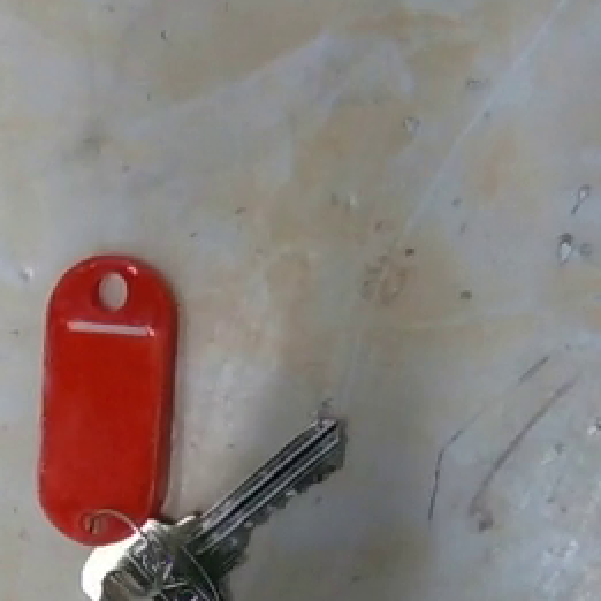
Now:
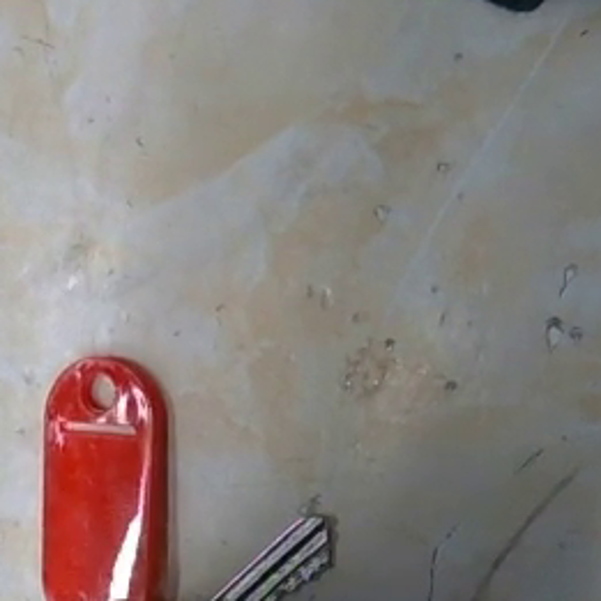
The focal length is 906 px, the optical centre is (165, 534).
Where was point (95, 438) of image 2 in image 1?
[102, 340]
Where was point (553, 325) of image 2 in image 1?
[565, 241]
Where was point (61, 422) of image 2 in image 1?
[64, 322]
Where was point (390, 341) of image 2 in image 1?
[410, 251]
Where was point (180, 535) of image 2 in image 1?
[186, 438]
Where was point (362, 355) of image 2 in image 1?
[382, 263]
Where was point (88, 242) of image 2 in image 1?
[102, 137]
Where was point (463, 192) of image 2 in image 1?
[490, 110]
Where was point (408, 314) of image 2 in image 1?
[430, 225]
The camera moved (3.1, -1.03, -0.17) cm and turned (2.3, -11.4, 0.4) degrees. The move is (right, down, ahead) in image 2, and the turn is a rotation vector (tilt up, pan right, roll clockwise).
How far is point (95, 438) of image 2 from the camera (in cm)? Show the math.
Match in image 1: (102, 340)
Lens distortion: small
With the camera's turn undone = (102, 340) rotated by (-2.3, 11.4, -0.4) degrees = (282, 377)
Disparity in x = 282 - 95 = 187 px
Pixels from centre = 282 - 165 = 117 px
Depth = (focal length · move right - pixels from centre · move ahead) / disparity = (906 · 3.1 - 117 · (-0.17)) / 187 = (2808.6 - (-19.89)) / 187 = 2828.49 / 187 = 15.1 cm
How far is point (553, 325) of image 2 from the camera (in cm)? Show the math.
Match in image 1: (565, 241)
Lens distortion: small
With the camera's turn undone = (565, 241) rotated by (-2.3, 11.4, -0.4) degrees = (795, 245)
Disparity in x = 795 - 553 = 242 px
Pixels from centre = 795 - 165 = 630 px
Depth = (focal length · move right - pixels from centre · move ahead) / disparity = (906 · 3.1 - 630 · (-0.17)) / 242 = (2808.6 - (-107.1)) / 242 = 2915.7 / 242 = 12.0 cm
